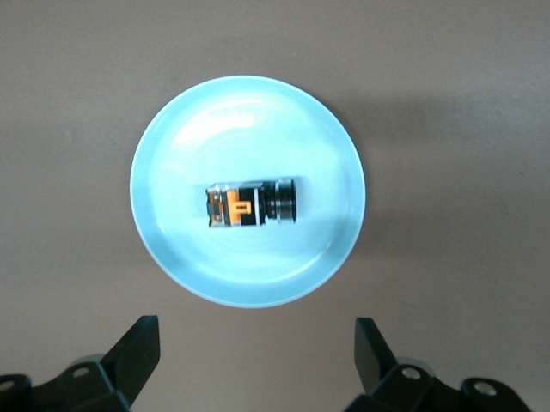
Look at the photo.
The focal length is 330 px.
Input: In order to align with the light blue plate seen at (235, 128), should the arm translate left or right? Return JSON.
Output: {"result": "left"}
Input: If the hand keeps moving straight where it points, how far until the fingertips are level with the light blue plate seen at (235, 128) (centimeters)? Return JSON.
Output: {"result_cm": 10.8}
